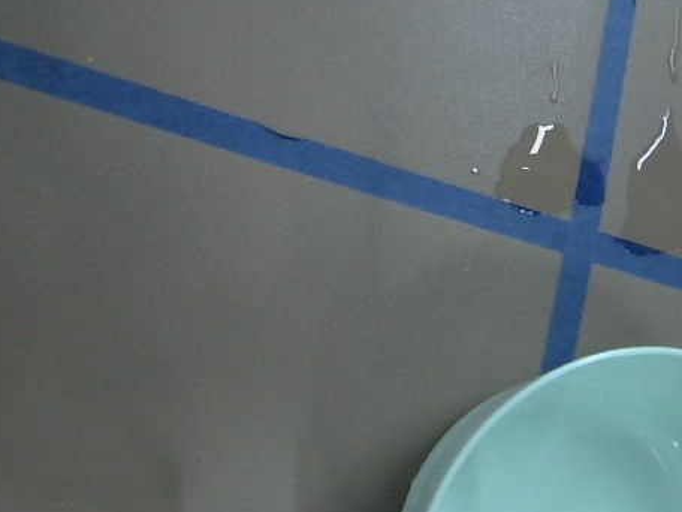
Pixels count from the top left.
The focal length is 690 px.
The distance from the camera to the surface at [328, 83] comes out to one hundred ninety-five millimetres.
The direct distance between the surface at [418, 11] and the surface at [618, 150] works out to seventy-five millimetres.
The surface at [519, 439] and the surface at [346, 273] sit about sixty-six millimetres from each other.
